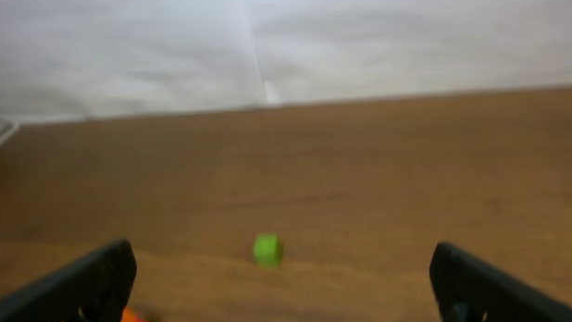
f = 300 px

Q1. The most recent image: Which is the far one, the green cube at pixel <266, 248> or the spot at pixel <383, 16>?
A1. The spot at pixel <383, 16>.

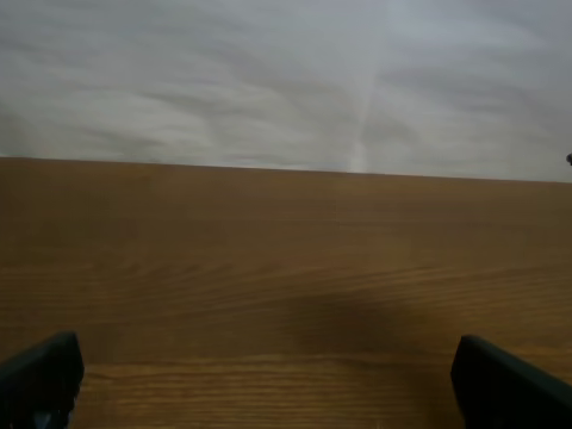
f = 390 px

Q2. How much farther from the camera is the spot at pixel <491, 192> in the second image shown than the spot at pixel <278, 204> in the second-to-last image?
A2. 9.6 inches.

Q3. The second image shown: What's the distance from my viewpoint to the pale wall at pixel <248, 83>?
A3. 22.9 inches.

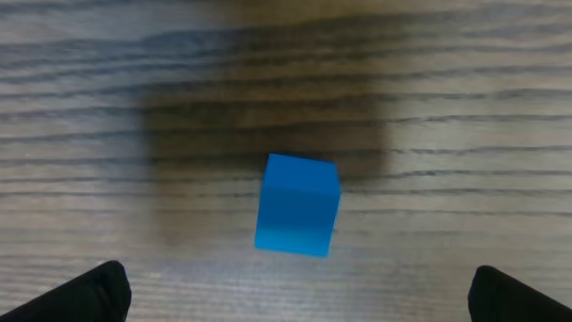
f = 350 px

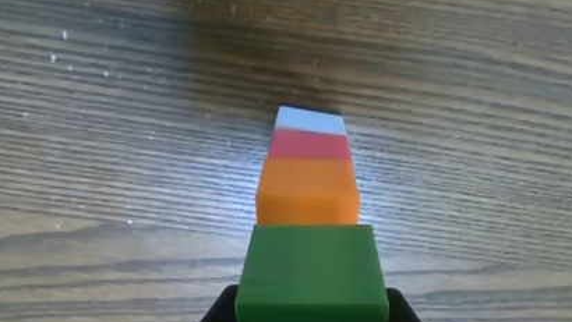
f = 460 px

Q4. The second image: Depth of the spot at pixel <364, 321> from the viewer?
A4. 14.5 inches.

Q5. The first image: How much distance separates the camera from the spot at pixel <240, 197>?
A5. 18.8 inches.

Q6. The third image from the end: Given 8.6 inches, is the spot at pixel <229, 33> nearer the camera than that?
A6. Nope.

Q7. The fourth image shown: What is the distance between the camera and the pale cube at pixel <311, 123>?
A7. 6.7 inches.

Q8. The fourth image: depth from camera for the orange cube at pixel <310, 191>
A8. 4.7 inches.

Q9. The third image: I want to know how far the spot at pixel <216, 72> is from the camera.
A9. 4.8 inches.

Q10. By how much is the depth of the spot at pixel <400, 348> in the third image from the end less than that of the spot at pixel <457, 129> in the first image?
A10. 6.5 inches.

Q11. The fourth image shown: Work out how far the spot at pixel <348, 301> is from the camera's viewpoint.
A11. 3.2 inches.

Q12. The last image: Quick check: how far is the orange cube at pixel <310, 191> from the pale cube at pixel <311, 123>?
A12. 2.2 inches.

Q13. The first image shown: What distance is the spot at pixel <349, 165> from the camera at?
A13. 19.3 inches.

